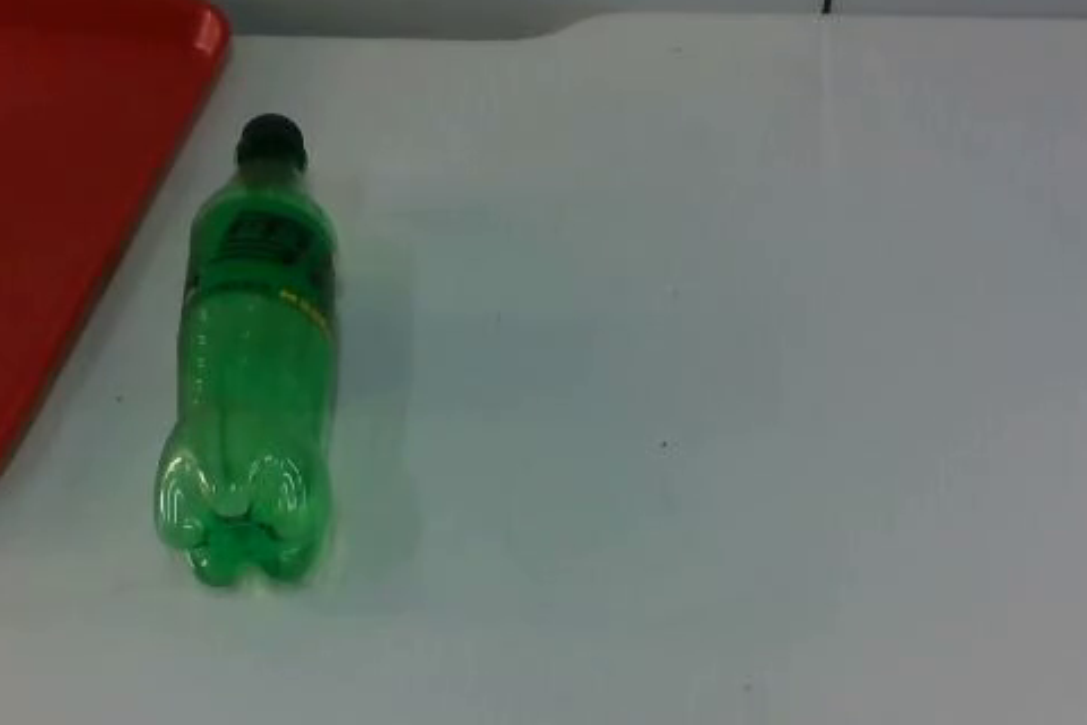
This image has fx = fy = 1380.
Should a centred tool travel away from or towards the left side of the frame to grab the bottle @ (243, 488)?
towards
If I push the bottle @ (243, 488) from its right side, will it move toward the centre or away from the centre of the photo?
away from the centre
